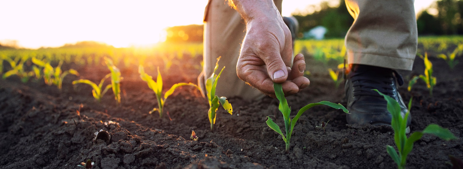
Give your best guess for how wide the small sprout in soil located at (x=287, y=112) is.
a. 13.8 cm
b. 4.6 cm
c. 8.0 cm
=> a.
